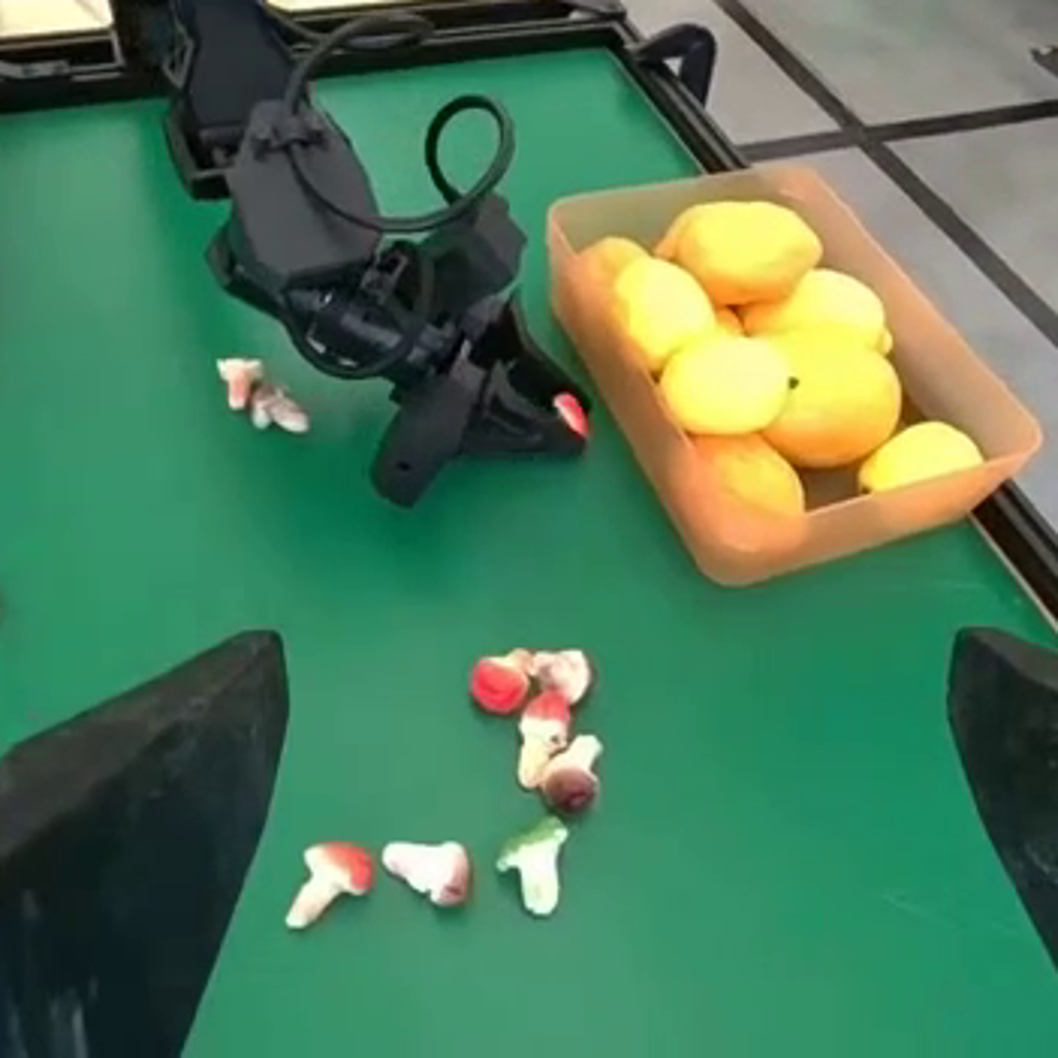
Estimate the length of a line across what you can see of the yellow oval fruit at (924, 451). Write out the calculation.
Physical span ≈ 5.6 cm
Edge pixels: (861, 469), (969, 439)
Span in the image = √((969 - 861)² + (469 - 439)²) = 112 px
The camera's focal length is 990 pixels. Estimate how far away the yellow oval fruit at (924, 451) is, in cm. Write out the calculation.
Distance = focal length × physical span / span in the image = 990 × 5.6 / 112 = 49.5 cm
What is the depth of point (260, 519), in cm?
50.8
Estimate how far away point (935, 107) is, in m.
2.610
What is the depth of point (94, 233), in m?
0.638
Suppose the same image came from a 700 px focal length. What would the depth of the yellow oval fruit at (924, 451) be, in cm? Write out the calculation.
Distance = focal length × physical span / span in the image = 700 × 5.6 / 112 = 35.0 cm
